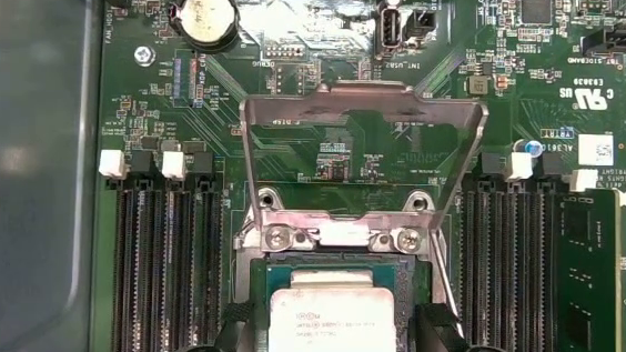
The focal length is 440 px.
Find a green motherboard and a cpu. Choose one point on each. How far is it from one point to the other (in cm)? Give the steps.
Green motherboard: pixel (323, 42), depth ≈ 16.5 cm
Cpu: pixel (331, 342), depth ≈ 14.6 cm
Offset across the image ≈ 10.5 cm
Depth offset = 16.5 - 14.6 = 1.9 cm
Straight-line distance = √(offset across the image² + depth offset²) = √(10.5² + 1.9²) = 10.7 cm
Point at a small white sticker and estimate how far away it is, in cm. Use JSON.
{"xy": [597, 149], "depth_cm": 16.4}
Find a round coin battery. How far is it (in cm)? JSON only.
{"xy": [203, 19], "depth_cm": 15.9}
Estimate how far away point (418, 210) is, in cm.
16.1
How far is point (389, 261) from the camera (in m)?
0.156
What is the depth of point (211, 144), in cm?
16.2
